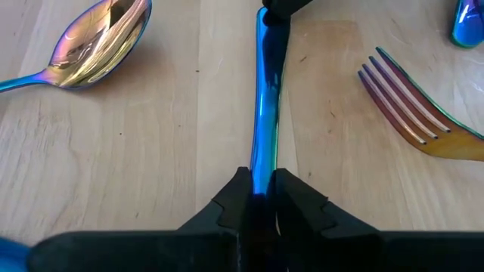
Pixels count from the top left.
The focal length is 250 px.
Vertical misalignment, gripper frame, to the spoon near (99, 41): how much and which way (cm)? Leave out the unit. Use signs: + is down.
-5.9
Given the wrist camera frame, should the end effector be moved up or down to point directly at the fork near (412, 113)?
up
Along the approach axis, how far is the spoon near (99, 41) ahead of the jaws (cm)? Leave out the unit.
2.6
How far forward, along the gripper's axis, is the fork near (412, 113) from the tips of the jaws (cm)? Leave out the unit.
1.0
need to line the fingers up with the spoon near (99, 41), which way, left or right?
left
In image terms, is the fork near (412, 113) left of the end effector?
No.
